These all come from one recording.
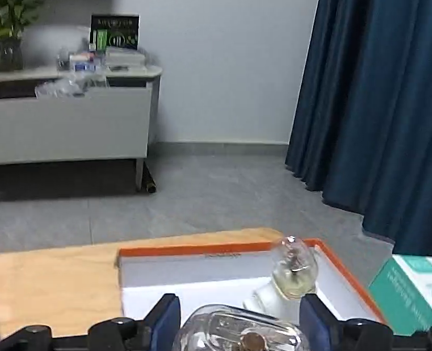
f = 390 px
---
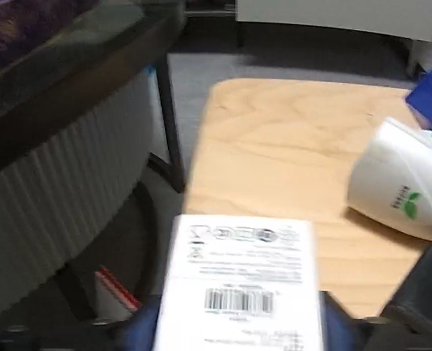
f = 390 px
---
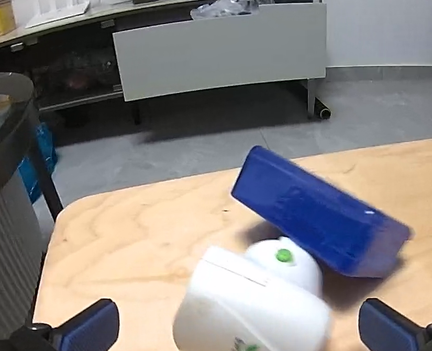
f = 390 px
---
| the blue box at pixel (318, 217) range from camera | 0.2 meters |
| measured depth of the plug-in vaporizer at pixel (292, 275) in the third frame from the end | 0.3 meters |
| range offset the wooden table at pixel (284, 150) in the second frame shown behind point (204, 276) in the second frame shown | 0.1 meters |
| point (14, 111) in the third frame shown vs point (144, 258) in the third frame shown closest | point (144, 258) in the third frame shown |
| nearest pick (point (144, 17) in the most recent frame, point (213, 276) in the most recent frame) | point (213, 276) in the most recent frame |
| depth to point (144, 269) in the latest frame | 0.2 meters |
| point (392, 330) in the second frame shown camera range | 0.1 meters |
